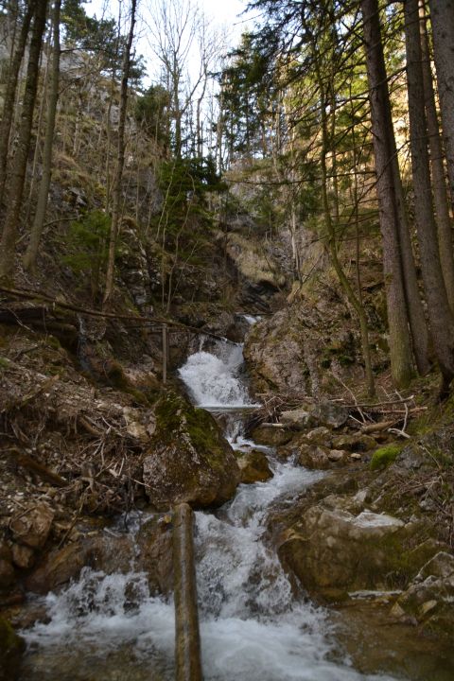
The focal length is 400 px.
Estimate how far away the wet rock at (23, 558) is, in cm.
395.5
